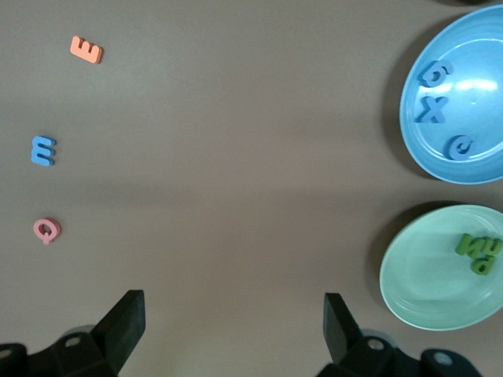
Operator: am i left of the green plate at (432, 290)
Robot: yes
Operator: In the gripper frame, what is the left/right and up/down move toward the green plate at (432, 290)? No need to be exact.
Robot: The alignment correction needed for the green plate at (432, 290) in the gripper's own frame is 27 cm to the right and 11 cm down.
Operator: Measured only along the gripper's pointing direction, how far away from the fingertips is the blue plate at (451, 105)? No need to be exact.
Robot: Looks like 22 cm.
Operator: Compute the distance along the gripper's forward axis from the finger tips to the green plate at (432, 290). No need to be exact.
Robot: Roughly 28 cm.
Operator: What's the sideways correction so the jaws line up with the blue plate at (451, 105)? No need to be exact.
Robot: For the blue plate at (451, 105): 25 cm to the right.
